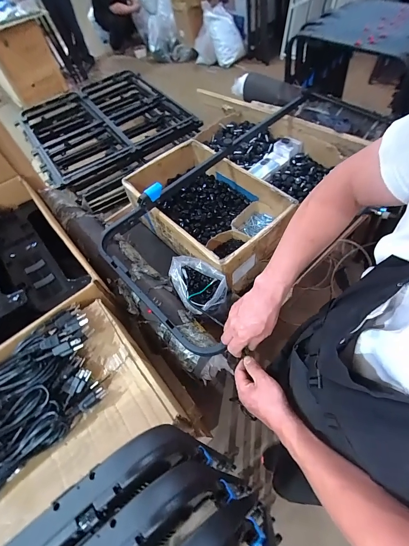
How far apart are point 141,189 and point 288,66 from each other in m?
0.784

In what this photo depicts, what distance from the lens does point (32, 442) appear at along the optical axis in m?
0.492

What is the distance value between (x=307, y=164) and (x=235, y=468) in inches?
49.76

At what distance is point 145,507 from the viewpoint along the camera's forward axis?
0.338m

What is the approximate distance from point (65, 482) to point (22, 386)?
184mm

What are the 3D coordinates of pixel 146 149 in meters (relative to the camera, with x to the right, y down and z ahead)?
(-0.396, -0.847, 1.882)

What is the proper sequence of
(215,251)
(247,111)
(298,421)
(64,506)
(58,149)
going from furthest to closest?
(58,149), (247,111), (215,251), (298,421), (64,506)

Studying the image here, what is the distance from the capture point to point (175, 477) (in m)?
0.364

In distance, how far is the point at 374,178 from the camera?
15.25 inches

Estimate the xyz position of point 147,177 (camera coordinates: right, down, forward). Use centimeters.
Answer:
(-21.1, -35.7, 102.5)

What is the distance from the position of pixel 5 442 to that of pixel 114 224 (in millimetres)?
555

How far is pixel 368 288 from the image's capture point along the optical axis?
0.352 metres

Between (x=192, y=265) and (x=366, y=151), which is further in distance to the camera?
(x=192, y=265)

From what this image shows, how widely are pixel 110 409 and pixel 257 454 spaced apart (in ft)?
3.204

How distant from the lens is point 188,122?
191.6cm

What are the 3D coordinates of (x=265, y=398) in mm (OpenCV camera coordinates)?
(110, 226, 495)

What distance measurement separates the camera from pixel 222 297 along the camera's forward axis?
0.777 m

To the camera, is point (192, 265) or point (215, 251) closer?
point (192, 265)

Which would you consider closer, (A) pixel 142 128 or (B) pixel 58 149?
(B) pixel 58 149

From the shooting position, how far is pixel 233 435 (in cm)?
126.7

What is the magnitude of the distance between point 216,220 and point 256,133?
15.73 inches

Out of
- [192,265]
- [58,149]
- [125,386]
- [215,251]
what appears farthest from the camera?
[58,149]

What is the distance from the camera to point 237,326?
51.7 centimetres
